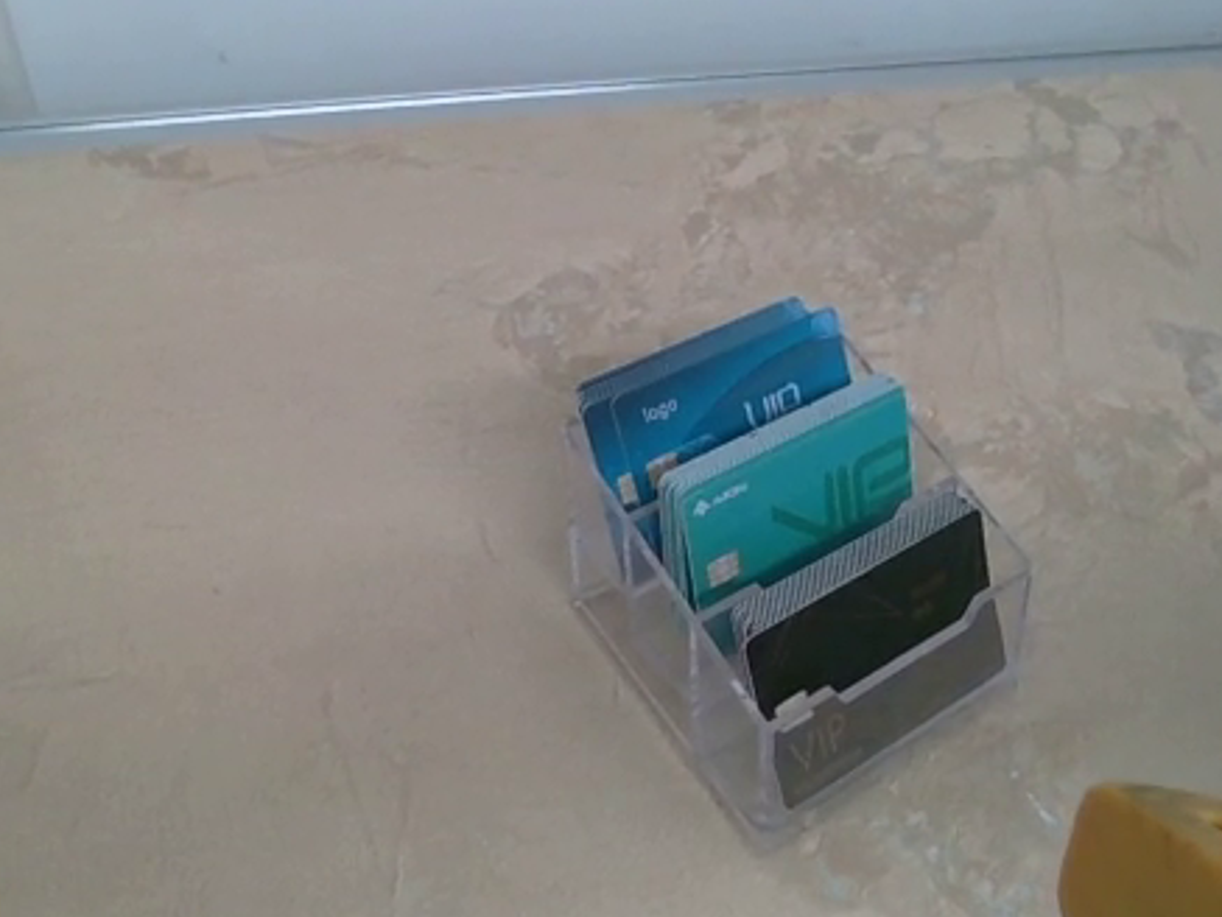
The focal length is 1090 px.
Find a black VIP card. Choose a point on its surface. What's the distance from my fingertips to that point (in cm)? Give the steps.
Where the fingertips would meet: pixel (512, 843), depth ≈ 9.4 cm
Black VIP card: pixel (865, 605), depth ≈ 30.0 cm
Ahead = object depth - fingertip depth = 30.0 - 9.4 = 20.6 cm
Right of the fingertips ≈ 9.9 cm
Down from the fingertips ≈ 1.0 cm
Distance = sqrt(ahead^2 + right^2 + down^2) = sqrt(20.6^2 + 9.9^2 + 1.0^2) = 22.9 cm
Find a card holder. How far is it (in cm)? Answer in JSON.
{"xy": [767, 767], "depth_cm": 28.3}
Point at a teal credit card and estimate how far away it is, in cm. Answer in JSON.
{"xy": [759, 507], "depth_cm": 30.9}
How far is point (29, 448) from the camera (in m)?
0.379
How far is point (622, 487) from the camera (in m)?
0.311
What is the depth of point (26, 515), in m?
0.360
